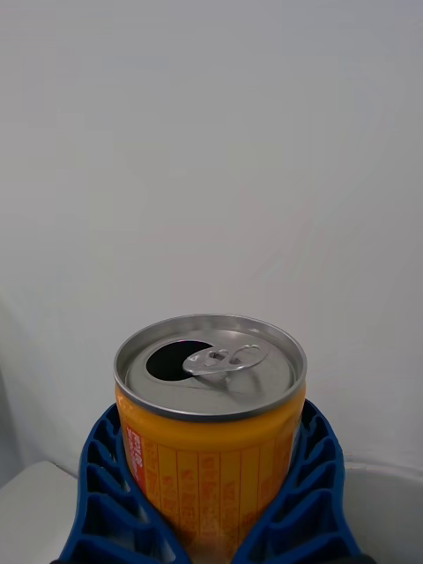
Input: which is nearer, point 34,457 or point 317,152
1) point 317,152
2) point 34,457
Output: 1)
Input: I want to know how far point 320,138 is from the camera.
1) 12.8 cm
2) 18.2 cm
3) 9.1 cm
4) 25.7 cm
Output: 2)
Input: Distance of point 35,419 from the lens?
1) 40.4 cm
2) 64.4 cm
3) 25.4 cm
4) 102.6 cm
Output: 2)
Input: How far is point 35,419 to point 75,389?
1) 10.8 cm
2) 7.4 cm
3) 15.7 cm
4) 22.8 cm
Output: 4)
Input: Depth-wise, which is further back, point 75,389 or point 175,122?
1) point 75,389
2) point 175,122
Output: 1)
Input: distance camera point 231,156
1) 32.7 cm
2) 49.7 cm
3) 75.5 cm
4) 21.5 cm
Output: 4)
